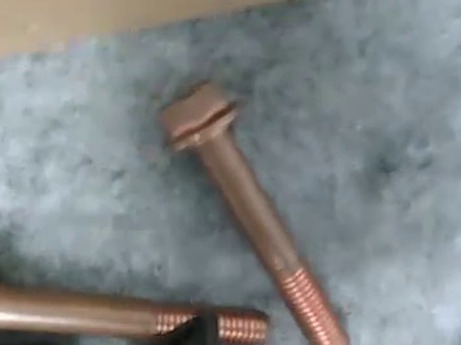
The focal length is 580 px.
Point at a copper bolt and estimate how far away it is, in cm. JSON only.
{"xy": [198, 122], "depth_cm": 13.1}
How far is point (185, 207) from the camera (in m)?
0.142
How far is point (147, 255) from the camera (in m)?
0.143
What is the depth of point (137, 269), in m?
0.143
